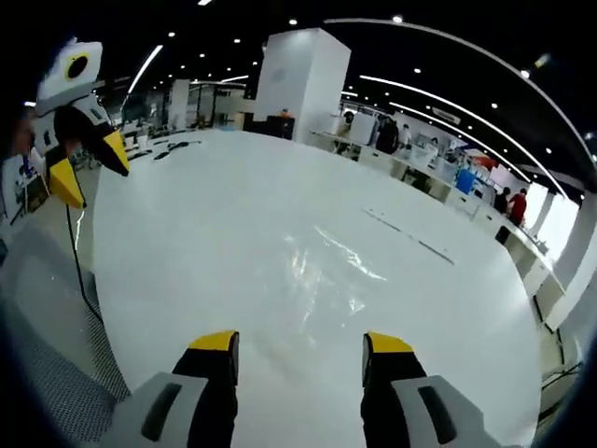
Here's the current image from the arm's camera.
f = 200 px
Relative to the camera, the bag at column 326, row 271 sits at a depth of 30.2 cm.
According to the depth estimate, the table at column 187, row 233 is 31.0 cm from the camera.
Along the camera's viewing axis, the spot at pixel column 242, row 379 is 15.3 cm out.
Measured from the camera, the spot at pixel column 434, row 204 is 76.1 cm away.
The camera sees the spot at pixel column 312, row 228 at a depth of 39.4 cm.
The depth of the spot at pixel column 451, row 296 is 29.3 cm.
